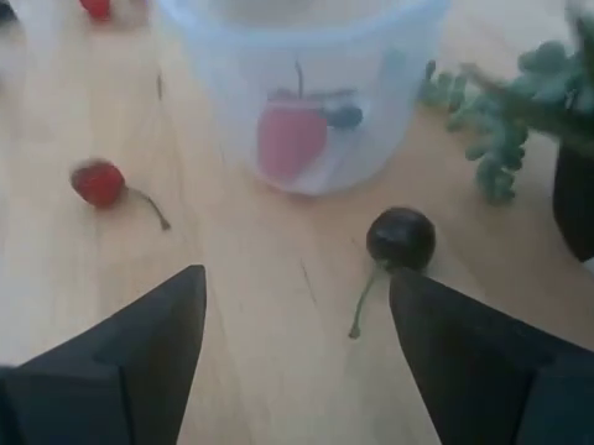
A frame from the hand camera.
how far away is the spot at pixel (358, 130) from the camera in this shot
149 millimetres.
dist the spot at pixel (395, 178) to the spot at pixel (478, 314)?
115 millimetres.
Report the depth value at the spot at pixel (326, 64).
120 millimetres.
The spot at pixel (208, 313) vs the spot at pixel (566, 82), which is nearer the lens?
The spot at pixel (566, 82).
